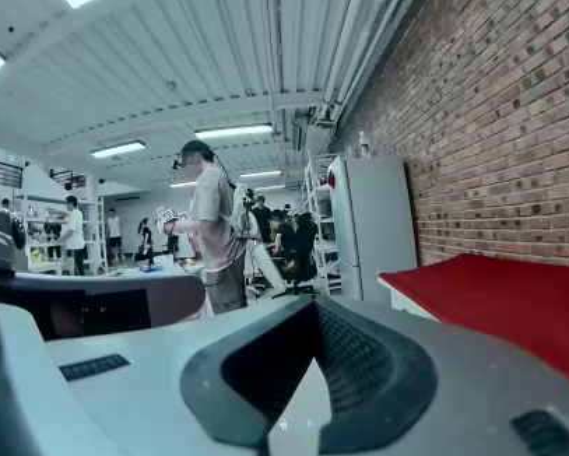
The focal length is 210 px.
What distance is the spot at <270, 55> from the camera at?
Approx. 186.5cm.

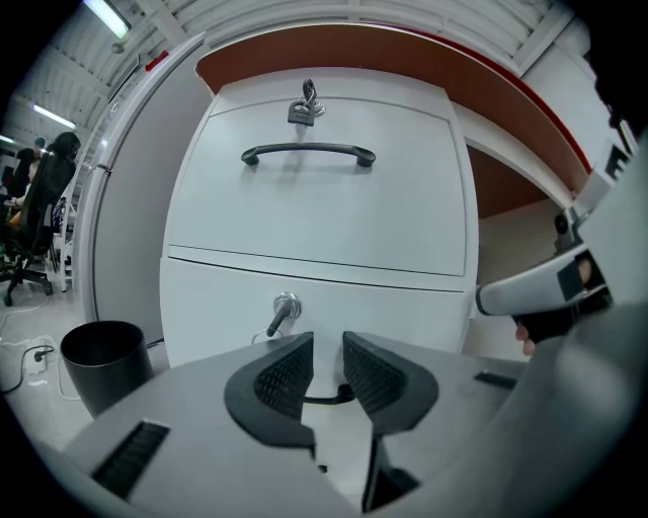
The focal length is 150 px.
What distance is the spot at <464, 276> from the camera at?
Approx. 10.6cm.

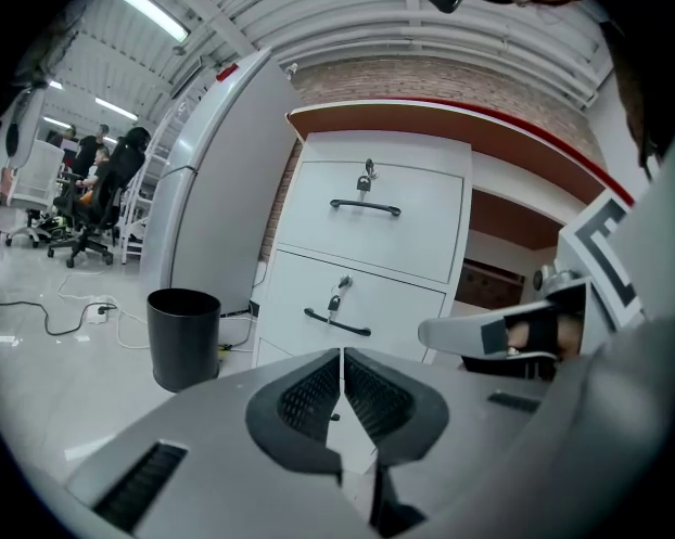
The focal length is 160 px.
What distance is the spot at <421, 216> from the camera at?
Approx. 22.8cm.

